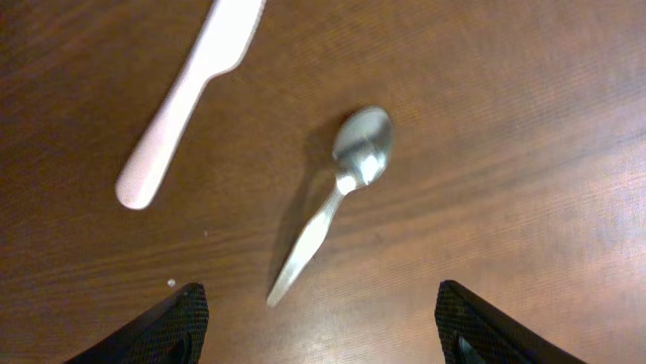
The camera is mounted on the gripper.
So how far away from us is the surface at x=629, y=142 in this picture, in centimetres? about 16.0 centimetres
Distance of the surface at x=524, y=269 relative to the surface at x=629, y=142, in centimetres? about 8.2 centimetres
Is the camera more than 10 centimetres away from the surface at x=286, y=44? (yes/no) yes
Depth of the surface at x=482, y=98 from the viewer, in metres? about 0.162 metres
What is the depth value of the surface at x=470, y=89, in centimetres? about 16.1 centimetres
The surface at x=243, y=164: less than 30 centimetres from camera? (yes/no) yes
